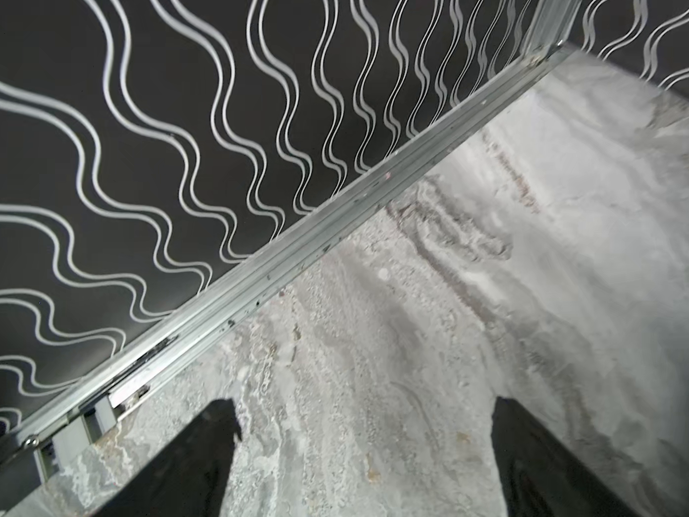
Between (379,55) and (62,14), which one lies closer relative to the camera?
(62,14)

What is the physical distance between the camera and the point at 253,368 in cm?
25.1

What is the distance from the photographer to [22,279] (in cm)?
20.6

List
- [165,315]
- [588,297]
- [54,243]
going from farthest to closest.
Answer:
[165,315] > [588,297] > [54,243]

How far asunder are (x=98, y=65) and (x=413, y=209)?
23.6cm

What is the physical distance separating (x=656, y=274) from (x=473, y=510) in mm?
227

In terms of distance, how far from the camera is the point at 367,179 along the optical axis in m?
0.364

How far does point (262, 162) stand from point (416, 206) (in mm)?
141

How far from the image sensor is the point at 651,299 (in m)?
0.249

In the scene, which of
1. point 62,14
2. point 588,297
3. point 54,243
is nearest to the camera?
point 62,14

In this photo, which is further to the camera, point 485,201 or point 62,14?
point 485,201

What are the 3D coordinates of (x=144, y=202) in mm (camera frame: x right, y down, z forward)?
(-128, -34, 223)

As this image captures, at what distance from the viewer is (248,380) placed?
24.7cm

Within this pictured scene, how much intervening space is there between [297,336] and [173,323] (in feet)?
0.387

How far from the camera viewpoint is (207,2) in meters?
0.172

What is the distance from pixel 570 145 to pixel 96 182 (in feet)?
1.332

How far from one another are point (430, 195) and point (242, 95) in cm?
18.1

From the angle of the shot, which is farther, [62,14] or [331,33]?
[331,33]

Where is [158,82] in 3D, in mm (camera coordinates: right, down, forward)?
(-100, -89, 182)

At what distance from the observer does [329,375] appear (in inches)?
9.62

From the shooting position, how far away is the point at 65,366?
0.267m

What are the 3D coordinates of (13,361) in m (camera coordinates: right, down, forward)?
(-0.216, 0.062, 0.238)

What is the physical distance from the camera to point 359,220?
30.7 cm
